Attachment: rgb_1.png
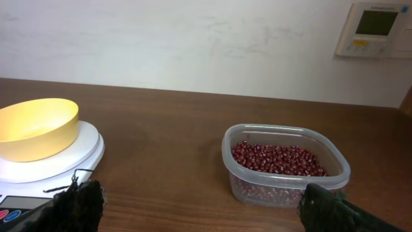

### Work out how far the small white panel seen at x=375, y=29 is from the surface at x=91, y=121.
70.9 centimetres.

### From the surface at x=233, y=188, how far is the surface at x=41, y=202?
24.2 centimetres.

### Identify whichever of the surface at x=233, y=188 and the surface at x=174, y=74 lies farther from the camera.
The surface at x=174, y=74.

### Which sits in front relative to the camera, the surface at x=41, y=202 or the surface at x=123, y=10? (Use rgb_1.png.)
The surface at x=41, y=202.

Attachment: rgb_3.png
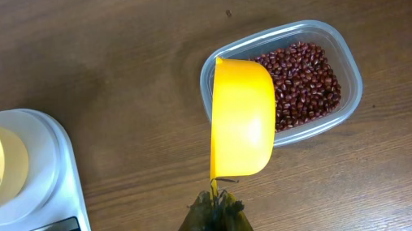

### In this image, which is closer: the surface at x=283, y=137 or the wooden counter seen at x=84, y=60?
The surface at x=283, y=137.

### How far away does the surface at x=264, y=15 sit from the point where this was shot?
36.4 centimetres.

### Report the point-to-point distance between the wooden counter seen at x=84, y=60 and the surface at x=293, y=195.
34.7 centimetres.

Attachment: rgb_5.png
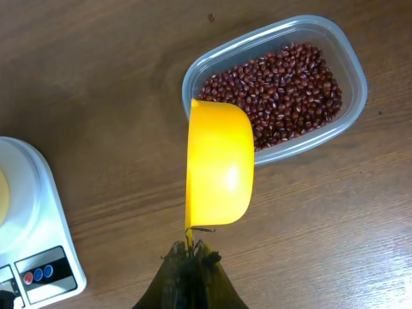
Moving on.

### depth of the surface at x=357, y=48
32.8 centimetres.

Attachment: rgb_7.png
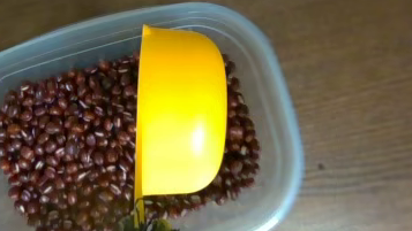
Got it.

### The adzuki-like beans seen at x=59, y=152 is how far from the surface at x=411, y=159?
22.7 centimetres.

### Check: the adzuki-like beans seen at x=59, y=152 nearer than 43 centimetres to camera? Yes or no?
Yes.

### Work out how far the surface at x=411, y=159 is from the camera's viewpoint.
27.2 centimetres.

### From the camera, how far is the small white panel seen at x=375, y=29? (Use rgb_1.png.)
51.2 centimetres.

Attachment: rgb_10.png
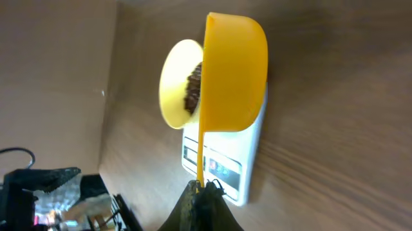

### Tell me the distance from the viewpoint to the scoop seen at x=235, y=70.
10.3 centimetres.

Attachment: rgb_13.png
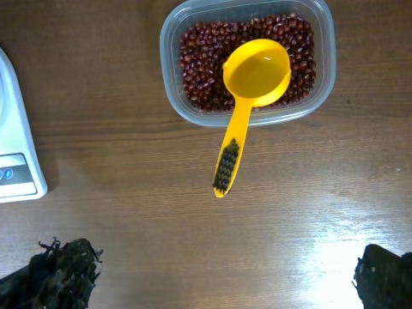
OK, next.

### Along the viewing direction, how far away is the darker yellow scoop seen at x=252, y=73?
27.1 centimetres.

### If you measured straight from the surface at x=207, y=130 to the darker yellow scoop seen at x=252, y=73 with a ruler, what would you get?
9.9 centimetres.

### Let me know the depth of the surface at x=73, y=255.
8.7 centimetres.

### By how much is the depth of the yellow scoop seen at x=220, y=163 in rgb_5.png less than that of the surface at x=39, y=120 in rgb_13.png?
27.6 centimetres.

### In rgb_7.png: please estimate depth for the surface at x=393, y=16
27.4 centimetres.

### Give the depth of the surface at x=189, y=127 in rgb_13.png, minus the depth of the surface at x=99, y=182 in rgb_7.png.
15.0 centimetres.

